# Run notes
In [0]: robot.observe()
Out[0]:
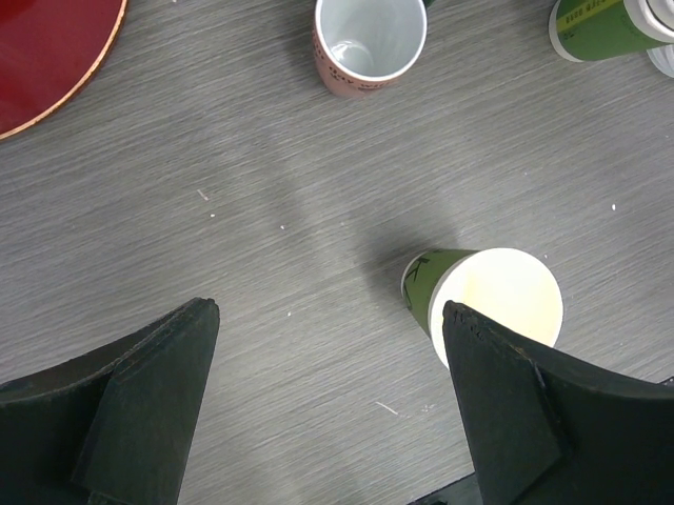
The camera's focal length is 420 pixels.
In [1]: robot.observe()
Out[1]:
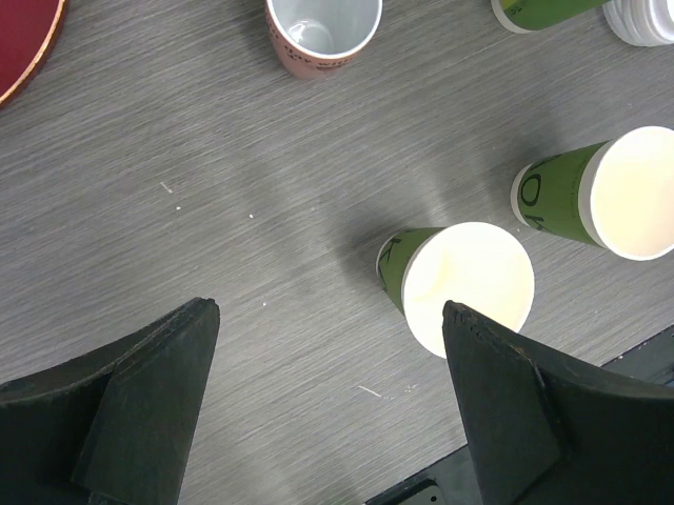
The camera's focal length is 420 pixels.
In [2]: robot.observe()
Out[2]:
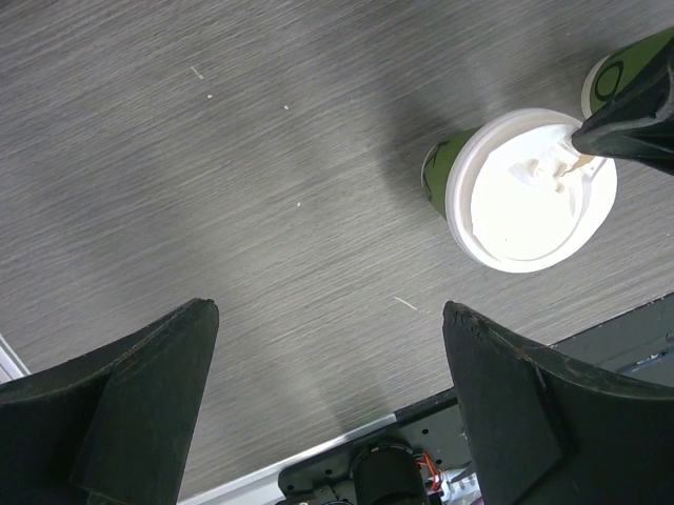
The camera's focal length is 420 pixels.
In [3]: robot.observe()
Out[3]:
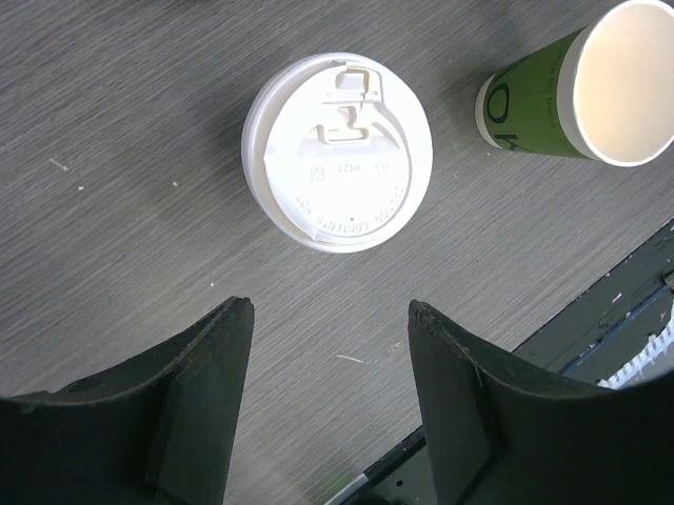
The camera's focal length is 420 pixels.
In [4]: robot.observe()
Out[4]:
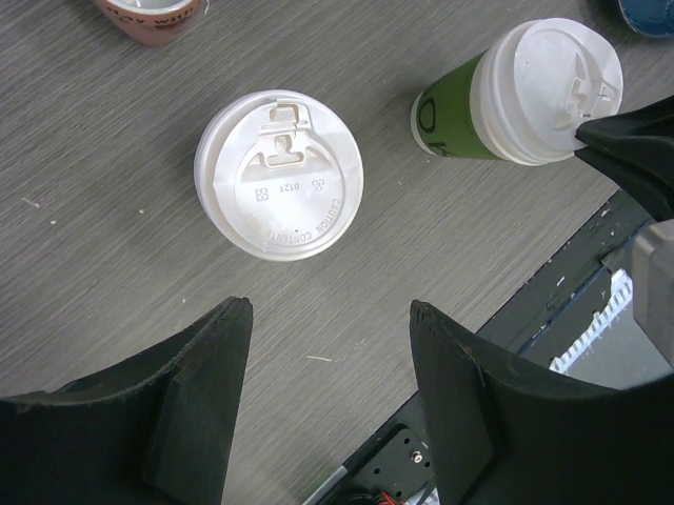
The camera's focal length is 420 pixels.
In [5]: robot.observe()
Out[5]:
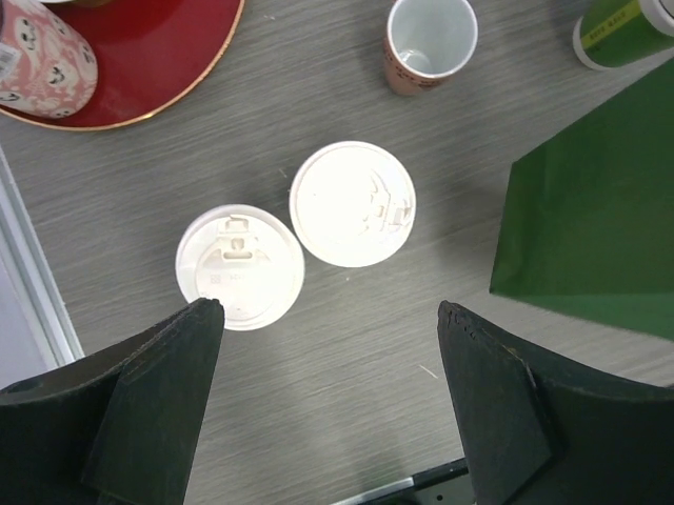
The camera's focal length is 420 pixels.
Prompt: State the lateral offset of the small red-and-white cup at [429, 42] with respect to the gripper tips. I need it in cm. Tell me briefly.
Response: Maybe 8.8 cm to the right.

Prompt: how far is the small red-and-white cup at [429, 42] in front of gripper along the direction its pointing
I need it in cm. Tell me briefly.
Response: 29.5 cm more.

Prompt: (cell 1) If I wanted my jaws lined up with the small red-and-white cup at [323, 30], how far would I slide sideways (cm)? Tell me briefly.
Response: Estimate: 0.6 cm to the left.

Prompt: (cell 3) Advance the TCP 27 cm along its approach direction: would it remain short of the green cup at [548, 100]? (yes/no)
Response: no

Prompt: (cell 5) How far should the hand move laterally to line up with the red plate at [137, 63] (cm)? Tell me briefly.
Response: Around 18.0 cm to the left.

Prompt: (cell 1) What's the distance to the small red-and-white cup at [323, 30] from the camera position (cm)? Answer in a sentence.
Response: It's about 31.6 cm away.

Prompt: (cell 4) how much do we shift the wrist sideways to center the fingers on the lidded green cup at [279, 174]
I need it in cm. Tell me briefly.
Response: Should be 2.6 cm to the left.

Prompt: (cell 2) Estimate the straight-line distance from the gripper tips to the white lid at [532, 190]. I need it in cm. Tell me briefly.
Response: 13.5 cm.

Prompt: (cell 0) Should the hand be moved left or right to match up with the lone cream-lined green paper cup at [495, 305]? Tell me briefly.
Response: Right for the lone cream-lined green paper cup at [495, 305].

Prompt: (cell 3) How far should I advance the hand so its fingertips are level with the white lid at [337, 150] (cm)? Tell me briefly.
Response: 7.0 cm more.

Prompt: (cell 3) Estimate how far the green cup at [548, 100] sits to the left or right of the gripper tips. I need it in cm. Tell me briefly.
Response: 12.6 cm to the right or so.

